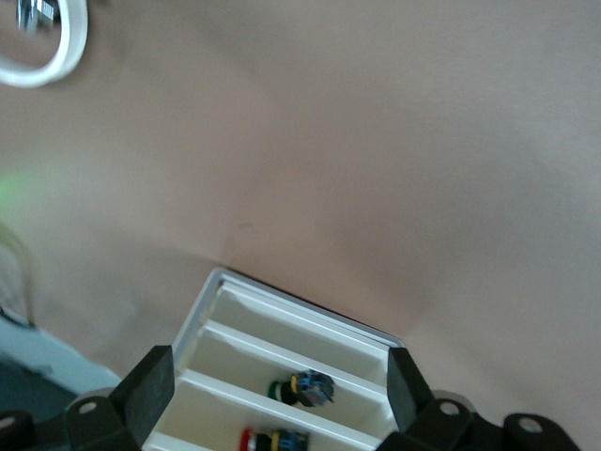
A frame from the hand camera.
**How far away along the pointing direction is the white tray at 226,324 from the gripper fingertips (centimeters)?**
It's 29.9 centimeters.

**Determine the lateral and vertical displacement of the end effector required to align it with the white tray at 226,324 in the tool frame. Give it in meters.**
The gripper should go 0.089 meters left and 0.087 meters down.

